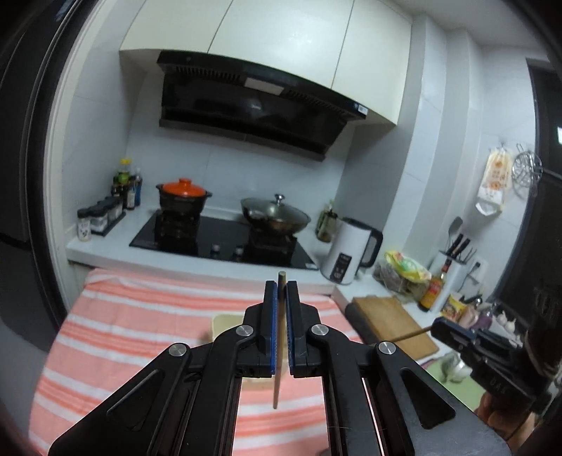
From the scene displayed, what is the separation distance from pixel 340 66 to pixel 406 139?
0.423 meters

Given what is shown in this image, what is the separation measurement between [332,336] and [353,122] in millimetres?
1314

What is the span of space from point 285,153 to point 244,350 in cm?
117.6

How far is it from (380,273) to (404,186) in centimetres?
40.7

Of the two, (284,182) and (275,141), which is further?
(284,182)

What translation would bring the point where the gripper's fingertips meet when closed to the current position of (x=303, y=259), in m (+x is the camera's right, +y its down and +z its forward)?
(0.108, 0.085, 0.810)

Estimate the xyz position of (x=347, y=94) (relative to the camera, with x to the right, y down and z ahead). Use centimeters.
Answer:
(28.2, -56.7, 73.0)

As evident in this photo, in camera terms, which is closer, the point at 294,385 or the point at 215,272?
the point at 294,385

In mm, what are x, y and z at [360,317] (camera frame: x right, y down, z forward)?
(261, 274, 623)

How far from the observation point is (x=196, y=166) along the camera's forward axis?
1051 millimetres

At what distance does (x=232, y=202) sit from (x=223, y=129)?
0.406 metres

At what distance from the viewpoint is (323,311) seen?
70.5 cm

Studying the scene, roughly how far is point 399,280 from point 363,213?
38.7 centimetres

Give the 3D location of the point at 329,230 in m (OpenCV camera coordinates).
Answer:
(0.295, -0.010, 1.250)

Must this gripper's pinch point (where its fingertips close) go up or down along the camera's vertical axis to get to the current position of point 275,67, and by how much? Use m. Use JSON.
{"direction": "up", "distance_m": 0.639}

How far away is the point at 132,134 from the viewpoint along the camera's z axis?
0.872 meters

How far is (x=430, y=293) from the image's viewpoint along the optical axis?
714 millimetres

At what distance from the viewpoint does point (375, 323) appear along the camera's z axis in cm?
58.2

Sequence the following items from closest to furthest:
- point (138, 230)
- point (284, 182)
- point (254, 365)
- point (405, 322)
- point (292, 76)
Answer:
point (254, 365)
point (405, 322)
point (292, 76)
point (138, 230)
point (284, 182)

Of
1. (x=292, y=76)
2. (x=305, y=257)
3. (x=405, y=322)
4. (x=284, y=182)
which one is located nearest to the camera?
(x=405, y=322)

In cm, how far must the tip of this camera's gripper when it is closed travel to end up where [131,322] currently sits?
51.3

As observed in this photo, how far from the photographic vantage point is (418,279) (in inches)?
29.12

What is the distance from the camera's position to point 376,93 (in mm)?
749

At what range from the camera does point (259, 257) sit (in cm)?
84.6

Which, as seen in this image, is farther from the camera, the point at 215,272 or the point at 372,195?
the point at 372,195

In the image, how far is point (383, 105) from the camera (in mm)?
779

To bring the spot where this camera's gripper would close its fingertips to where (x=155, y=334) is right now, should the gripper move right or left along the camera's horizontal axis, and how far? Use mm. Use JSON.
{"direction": "left", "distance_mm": 302}
